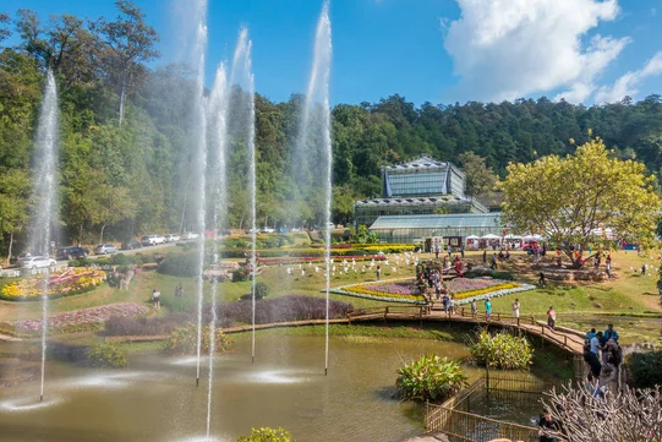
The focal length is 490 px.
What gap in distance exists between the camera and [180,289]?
108 ft

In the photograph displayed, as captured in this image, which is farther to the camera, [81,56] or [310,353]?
[81,56]

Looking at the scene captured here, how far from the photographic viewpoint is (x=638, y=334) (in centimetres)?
2425

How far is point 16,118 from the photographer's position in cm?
6051

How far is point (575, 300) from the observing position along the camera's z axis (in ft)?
110

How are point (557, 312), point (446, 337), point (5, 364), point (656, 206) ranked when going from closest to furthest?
1. point (5, 364)
2. point (446, 337)
3. point (557, 312)
4. point (656, 206)

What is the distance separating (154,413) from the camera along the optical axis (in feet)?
49.5

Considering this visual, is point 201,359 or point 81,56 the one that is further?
point 81,56

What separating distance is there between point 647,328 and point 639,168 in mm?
18616

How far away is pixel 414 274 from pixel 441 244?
16731 mm

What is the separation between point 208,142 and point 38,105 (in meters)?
23.0

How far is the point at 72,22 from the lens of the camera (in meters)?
75.8

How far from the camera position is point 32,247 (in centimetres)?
5239

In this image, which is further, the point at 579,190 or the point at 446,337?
the point at 579,190

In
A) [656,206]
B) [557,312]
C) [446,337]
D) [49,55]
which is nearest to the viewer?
[446,337]

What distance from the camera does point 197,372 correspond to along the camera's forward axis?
733 inches

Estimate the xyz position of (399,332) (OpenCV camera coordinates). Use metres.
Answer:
(3.75, 6.08, 26.67)

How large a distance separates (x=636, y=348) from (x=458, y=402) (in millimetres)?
9180

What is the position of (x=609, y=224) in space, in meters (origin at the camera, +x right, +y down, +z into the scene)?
(23.04, 0.31, 40.01)

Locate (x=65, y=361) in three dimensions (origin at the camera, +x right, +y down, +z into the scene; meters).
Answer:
(-11.43, 6.07, 21.34)

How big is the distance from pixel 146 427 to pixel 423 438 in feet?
25.5

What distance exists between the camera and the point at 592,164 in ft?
128

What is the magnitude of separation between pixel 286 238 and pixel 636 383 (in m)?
53.2
